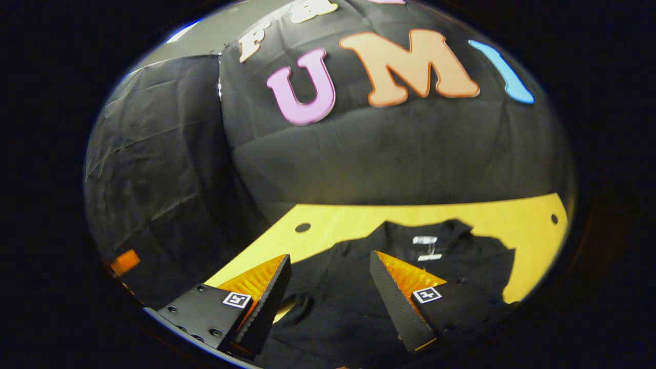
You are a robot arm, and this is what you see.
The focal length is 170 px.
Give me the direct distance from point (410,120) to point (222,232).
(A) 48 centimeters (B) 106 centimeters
(B) 106 centimeters
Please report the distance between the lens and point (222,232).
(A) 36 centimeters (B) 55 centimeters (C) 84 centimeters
(C) 84 centimeters
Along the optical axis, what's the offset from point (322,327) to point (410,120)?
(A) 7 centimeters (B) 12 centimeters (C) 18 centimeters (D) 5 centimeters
(C) 18 centimeters
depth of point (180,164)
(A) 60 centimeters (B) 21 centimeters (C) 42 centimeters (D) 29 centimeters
(A) 60 centimeters
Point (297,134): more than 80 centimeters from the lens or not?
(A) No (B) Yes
(A) No
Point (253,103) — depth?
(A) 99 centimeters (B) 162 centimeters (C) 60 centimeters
(C) 60 centimeters
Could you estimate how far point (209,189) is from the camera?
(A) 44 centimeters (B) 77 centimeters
(B) 77 centimeters
